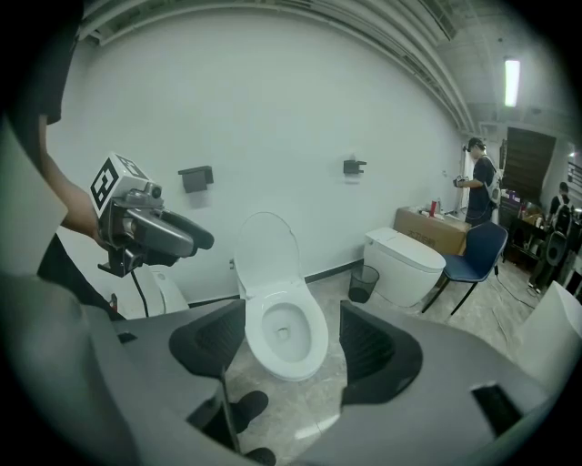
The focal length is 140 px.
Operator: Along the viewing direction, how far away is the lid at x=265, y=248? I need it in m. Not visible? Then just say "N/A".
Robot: 0.712 metres
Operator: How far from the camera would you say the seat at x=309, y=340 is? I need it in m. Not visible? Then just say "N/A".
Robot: 0.484 metres
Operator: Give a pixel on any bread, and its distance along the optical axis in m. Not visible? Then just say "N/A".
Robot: N/A
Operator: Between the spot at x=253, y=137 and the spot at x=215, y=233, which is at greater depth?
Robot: The spot at x=215, y=233
